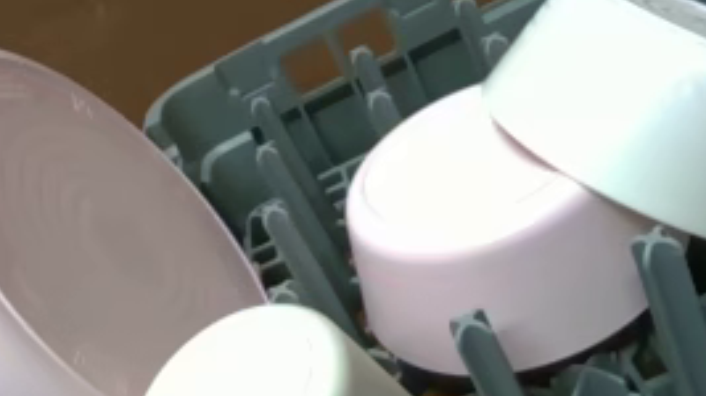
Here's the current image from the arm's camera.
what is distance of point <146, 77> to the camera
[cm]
Point <146, 77> has a depth from the camera of 60.9cm.
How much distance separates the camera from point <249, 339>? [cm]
From where the picture was taken, point <249, 339> is about 19.8cm away.
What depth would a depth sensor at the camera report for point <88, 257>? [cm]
The z-distance from the camera to point <88, 257> is 25.1cm.
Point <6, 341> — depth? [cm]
The distance from the camera to point <6, 341> is 19.5cm.
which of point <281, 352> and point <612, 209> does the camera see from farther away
Of the pair point <281, 352> and point <612, 209>, the one farther out is point <612, 209>.
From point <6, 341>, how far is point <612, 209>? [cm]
Straight-line distance, point <6, 341> to point <612, 209>: 17.0cm.
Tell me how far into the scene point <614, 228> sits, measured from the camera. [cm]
The camera sees point <614, 228> at a depth of 25.5cm.
